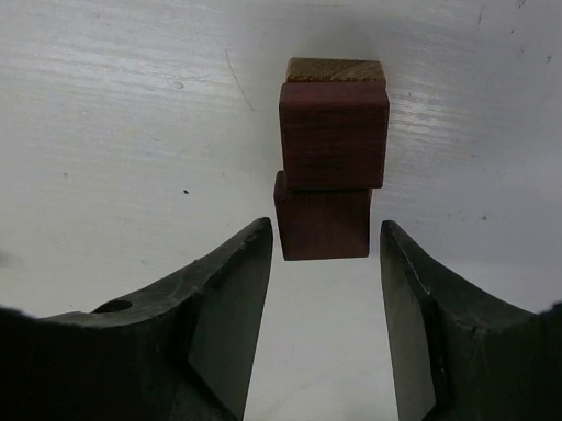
Camera-to-small brown block at column 323, row 224 range? Measure in millimetres. Use a full sentence.
=> The camera is 140 mm from the small brown block at column 323, row 224.
How wide is the reddish-brown block at column 335, row 105 from the gripper's point of view? Measure in millimetres. Tell me briefly.
=> My estimate is 29 mm.
